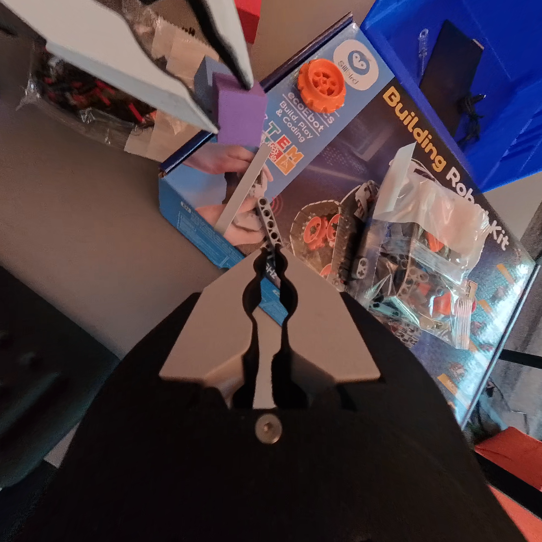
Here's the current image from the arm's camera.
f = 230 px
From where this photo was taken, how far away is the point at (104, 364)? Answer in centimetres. 16.3 cm
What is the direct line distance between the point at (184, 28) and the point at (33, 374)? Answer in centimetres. 30.4 cm
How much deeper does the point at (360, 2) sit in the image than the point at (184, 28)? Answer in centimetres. 6.8 cm
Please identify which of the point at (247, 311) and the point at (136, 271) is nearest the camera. The point at (247, 311)
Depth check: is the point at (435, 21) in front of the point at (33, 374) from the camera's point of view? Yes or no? No
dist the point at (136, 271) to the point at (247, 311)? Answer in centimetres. 14.1 cm
